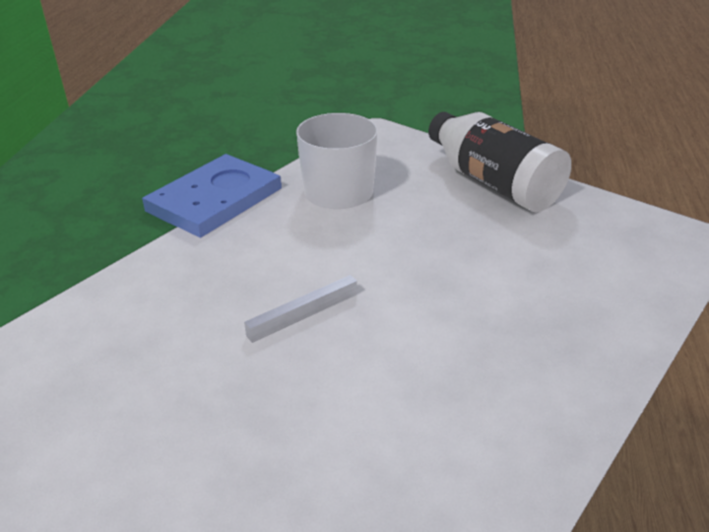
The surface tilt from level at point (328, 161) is 88 degrees.
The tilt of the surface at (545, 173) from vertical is 0 degrees.
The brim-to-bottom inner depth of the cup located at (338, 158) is 58mm.
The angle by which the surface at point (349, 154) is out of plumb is 1 degree.
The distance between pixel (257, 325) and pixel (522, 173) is 256mm.
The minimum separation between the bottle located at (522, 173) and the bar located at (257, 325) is 170mm.
